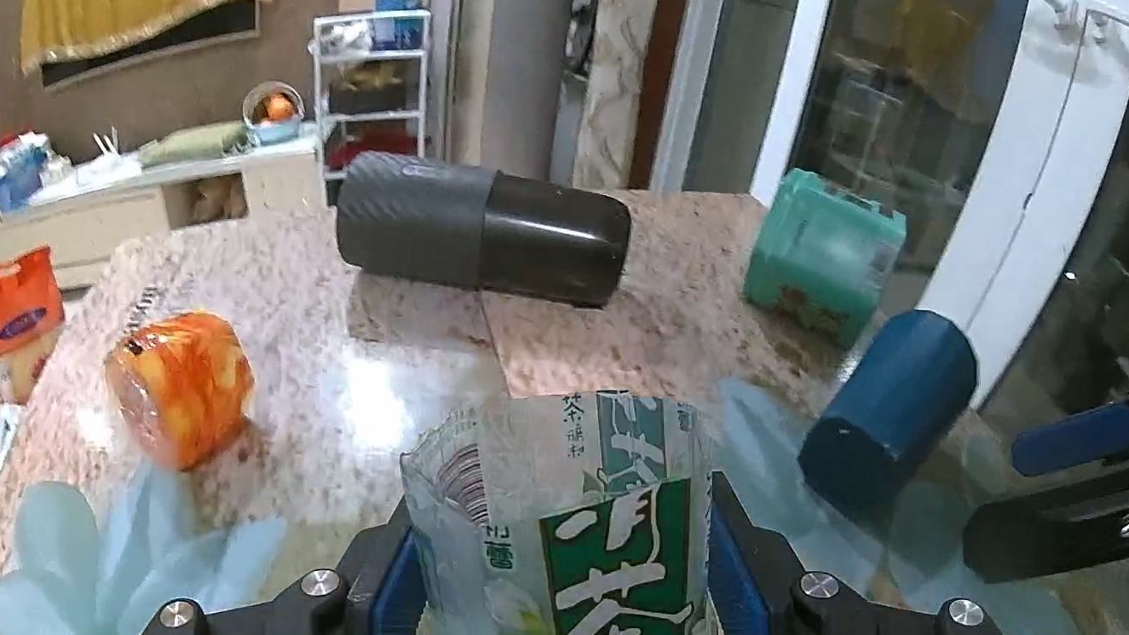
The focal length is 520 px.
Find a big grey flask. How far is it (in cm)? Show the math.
Pixel: (483, 235)
Endpoints: (472, 289), (491, 170)
Apparent span = √((491 - 472)² + (289 - 170)²) = 121 px
Real span ≈ 7.4 cm
Distance from the camera = focal length · real span / apparent span = 520 · 7.4 / 121 = 31.8 cm
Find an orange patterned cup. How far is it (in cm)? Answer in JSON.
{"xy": [181, 384], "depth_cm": 17.1}
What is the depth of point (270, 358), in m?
0.262
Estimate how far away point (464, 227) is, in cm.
28.7
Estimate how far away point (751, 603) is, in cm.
7.6
